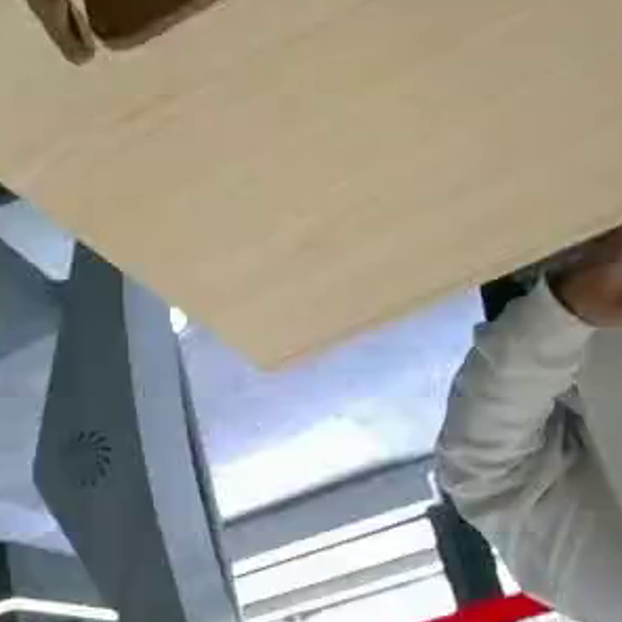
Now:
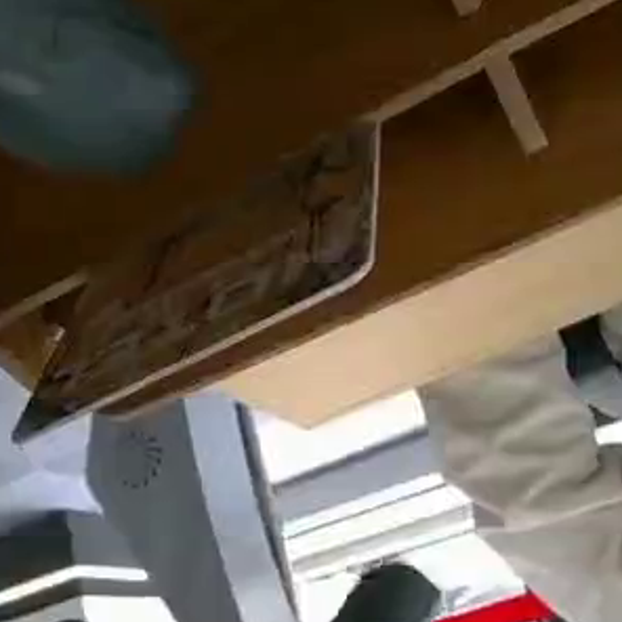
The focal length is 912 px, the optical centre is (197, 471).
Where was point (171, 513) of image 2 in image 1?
[117, 512]
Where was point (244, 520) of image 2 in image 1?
[191, 524]
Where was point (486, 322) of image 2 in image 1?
[441, 253]
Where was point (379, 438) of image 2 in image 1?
[321, 480]
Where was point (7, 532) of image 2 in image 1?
out of view
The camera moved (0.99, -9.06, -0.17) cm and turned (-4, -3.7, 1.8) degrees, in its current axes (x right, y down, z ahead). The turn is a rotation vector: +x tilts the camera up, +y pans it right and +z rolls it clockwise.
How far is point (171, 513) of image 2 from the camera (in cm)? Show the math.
Match in image 1: (117, 512)
Lens distortion: small
With the camera's turn undone = (117, 512) rotated by (4, 3.7, -1.8) degrees = (176, 450)
Disparity in y = 450 − 513 = -63 px
Pixels from centre = 450 − 471 = -21 px
Depth = (focal length × move down − pixels from centre × move ahead) / disparity = (912 × (-9.06) − (-21) × (-0.17)) / (-63) = (-8262.72 − 3.57) / (-63) = -8266.29 / (-63) = 131.2 cm
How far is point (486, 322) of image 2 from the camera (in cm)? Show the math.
Match in image 1: (441, 253)
Lens distortion: small
With the camera's turn undone = (441, 253) rotated by (4, 3.7, -1.8) degrees = (503, 170)
Disparity in y = 170 − 322 = -152 px
Pixels from centre = 170 − 471 = -301 px
Depth = (focal length × move down − pixels from centre × move ahead) / disparity = (912 × (-9.06) − (-301) × (-0.17)) / (-152) = (-8262.72 − 51.17) / (-152) = -8313.89 / (-152) = 54.7 cm
